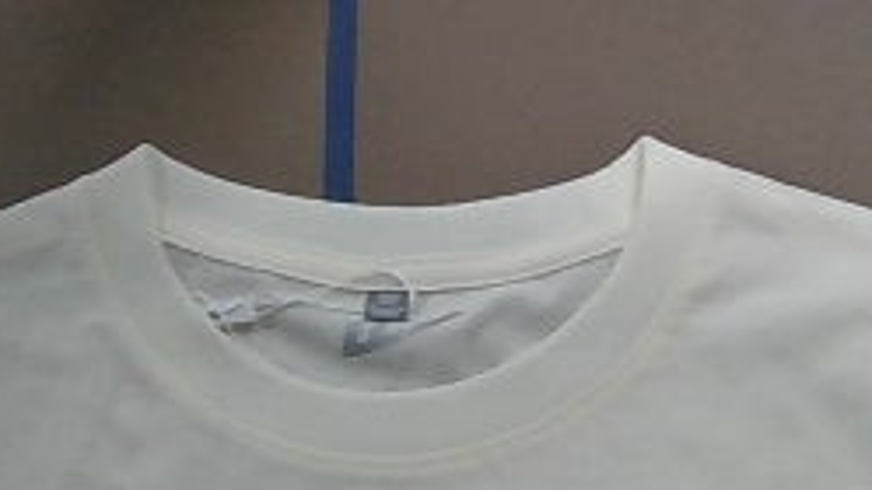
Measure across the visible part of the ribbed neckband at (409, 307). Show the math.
Actual size ≈ 17.4 cm
Edge pixels: (118, 311), (668, 304)
Size in the image = √((668 - 118)² + (311 - 304)²) = 550 px
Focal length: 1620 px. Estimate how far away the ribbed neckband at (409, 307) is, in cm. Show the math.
Depth = focal length · actual size / size in the image = 1620 · 17.4 / 550 = 51.3 cm
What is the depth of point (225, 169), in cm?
53.1
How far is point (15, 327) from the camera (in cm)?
51.6
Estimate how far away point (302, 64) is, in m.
0.541
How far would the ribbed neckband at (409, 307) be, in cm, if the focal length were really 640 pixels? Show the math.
Depth = focal length · actual size / size in the image = 640 · 17.4 / 550 = 20.2 cm
